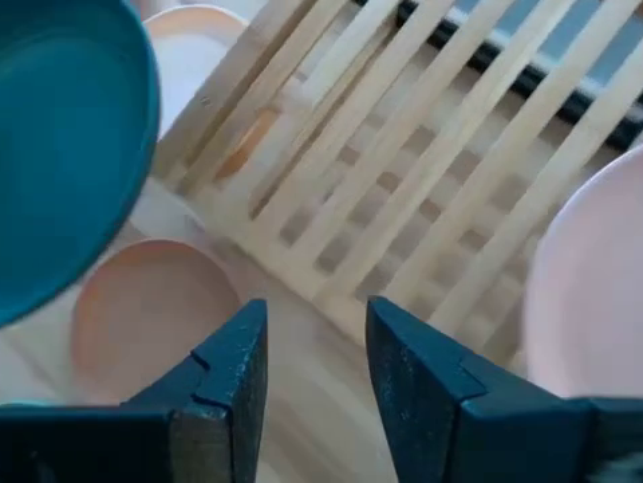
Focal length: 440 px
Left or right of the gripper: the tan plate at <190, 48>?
Left
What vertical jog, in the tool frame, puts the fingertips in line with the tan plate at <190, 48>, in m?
0.087 m up
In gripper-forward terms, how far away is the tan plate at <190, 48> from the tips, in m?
Roughly 0.422 m
